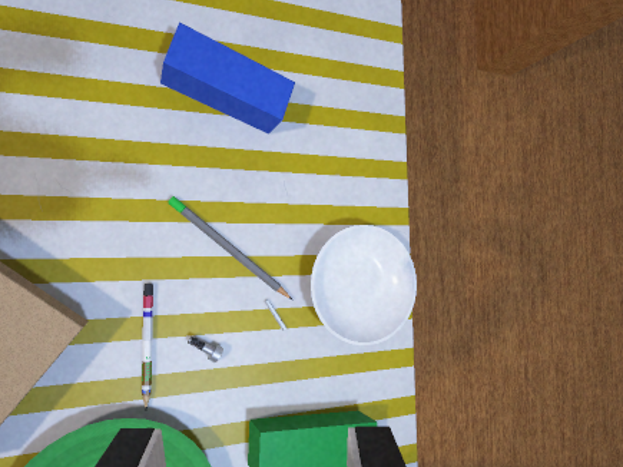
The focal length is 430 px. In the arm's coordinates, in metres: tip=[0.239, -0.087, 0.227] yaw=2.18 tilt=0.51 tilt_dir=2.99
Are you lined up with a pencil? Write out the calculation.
Pencil: pixel (146, 343)
Spot straight below the gripper: (164, 318)
Offset right in the picture ≈ -0.016 m
Offset up in the picture ≈ -0.019 m
Picture right, in the arm's axes = (cos(yaw), sin(yaw)) = (cos(2.18), sin(2.18)) = (-0.572, 0.820)
Picture up, in the arm's axes = (-sin(yaw), cos(yaw)) = (-0.820, -0.572)
Move = offset right · picture right + offset up · picture up = -0.016 · (-0.572, 0.820) + (-0.019) · (-0.820, -0.572) = (0.025, -0.002) m
Target = tip + move = (0.239, -0.087) + (0.025, -0.002) = (0.264, -0.089) m
Distance to move = √(0.025² + (-0.002)²) = 0.025 m
Lined up (within 0.02 m)? 0.025 ≥ 0.02, so no
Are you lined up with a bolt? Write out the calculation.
Bolt: pixel (206, 348)
Spot straight below the gripper: (164, 318)
Offset right in the picture ≈ 0.034 m
Offset up in the picture ≈ -0.028 m
Picture right, in the arm's axes = (cos(yaw), sin(yaw)) = (cos(2.18), sin(2.18)) = (-0.572, 0.820)
Picture up, in the arm's axes = (-sin(yaw), cos(yaw)) = (-0.820, -0.572)
Move = offset right · picture right + offset up · picture up = 0.034 · (-0.572, 0.820) + (-0.028) · (-0.820, -0.572) = (0.004, 0.044) m
Target = tip + move = (0.239, -0.087) + (0.004, 0.044) = (0.243, -0.043) m
Distance to move = √(0.004² + 0.044²) = 0.044 m
Lined up (within 0.02 m)? 0.044 ≥ 0.02, so no
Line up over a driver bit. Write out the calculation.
Driver bit: pixel (275, 314)
Spot straight below the gripper: (164, 318)
Offset right in the picture ≈ 0.102 m
Offset up in the picture ≈ 0.000 m
Picture right, in the arm's axes = (cos(yaw), sin(yaw)) = (cos(2.18), sin(2.18)) = (-0.572, 0.820)
Picture up, in the arm's axes = (-sin(yaw), cos(yaw)) = (-0.820, -0.572)
Move = offset right · picture right + offset up · picture up = 0.102 · (-0.572, 0.820) + 0.000 · (-0.820, -0.572) = (-0.058, 0.084) m
Target = tip + move = (0.239, -0.087) + (-0.058, 0.084) = (0.181, -0.003) m
Distance to move = √((-0.058)² + 0.084²) = 0.102 m
Lined up to begin with (within 0.02 m)? 0.102 ≥ 0.02, so no
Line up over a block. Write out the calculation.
Block: pixel (301, 444)
Spot straight below the gripper: (164, 318)
Offset right in the picture ≈ 0.114 m
Offset up in the picture ≈ -0.114 m
Picture right, in the arm's axes = (cos(yaw), sin(yaw)) = (cos(2.18), sin(2.18)) = (-0.572, 0.820)
Picture up, in the arm's axes = (-sin(yaw), cos(yaw)) = (-0.820, -0.572)
Move = offset right · picture right + offset up · picture up = 0.114 · (-0.572, 0.820) + (-0.114) · (-0.820, -0.572) = (0.028, 0.159) m
Target = tip + move = (0.239, -0.087) + (0.028, 0.159) = (0.267, 0.072) m
Distance to move = √(0.028² + 0.159²) = 0.161 m
Lined up to begin with (within 0.02 m)? 0.161 ≥ 0.02, so no
